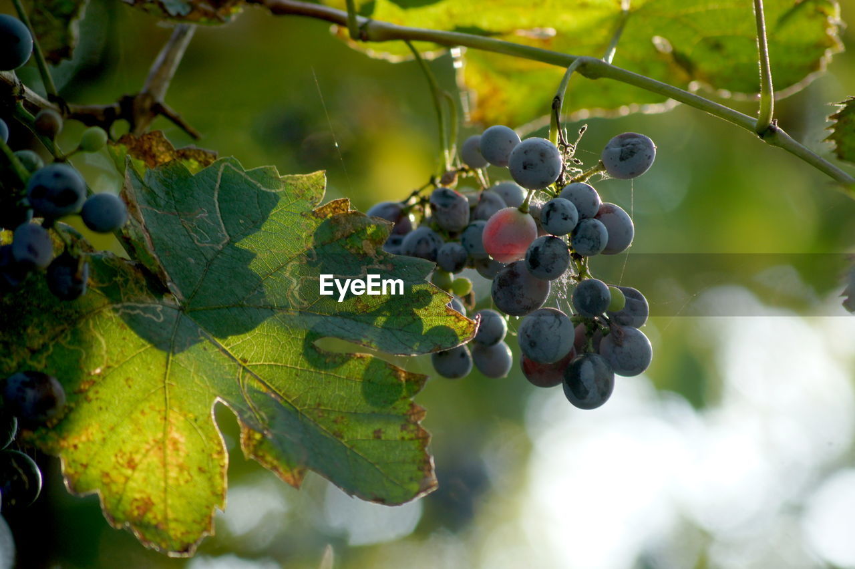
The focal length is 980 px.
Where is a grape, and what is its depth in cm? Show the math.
Pixel: (546, 336)
Edge pixels: (520, 346), (572, 324)
Size in pixels = sqrt((572 - 520)^2 + (346 - 324)^2) = 56 px
Actual size ≈ 1.4 cm
Depth = focal length * actual size / size in pixels = 980 * 1.4 / 56 = 24.5 cm
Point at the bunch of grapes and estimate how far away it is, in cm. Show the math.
Pixel: (532, 260)
Edge pixels: (470, 137), (606, 399)
Size in pixels = sqrt((606 - 470)^2 + (399 - 137)^2) = 295 px
Actual size ≈ 7.8 cm
Depth = focal length * actual size / size in pixels = 980 * 7.8 / 295 = 25.9 cm
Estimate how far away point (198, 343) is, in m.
0.251
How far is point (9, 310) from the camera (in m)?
0.238
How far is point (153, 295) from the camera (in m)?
0.250
